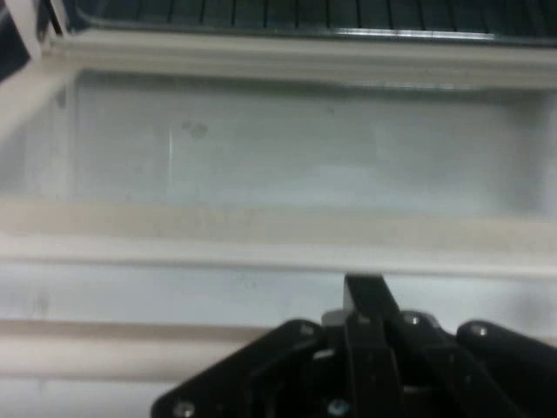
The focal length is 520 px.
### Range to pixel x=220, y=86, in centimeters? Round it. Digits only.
39

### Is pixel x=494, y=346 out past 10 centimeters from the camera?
Yes.

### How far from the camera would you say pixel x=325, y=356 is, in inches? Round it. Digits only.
5

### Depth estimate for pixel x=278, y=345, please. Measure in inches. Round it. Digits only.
5

